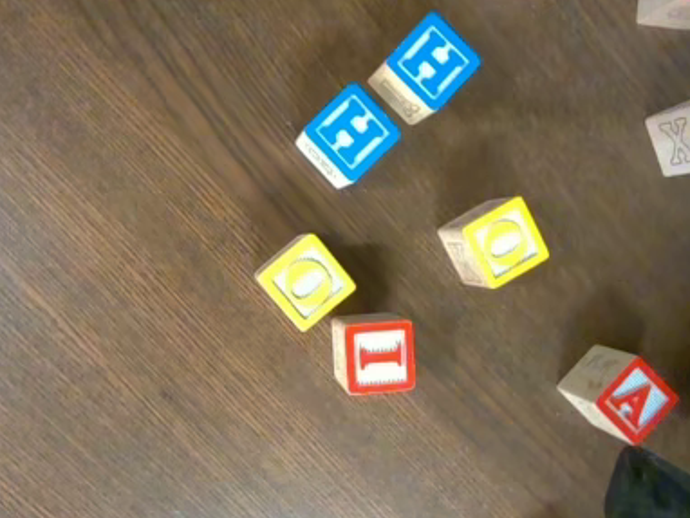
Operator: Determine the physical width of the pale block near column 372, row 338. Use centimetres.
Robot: 3.4 cm
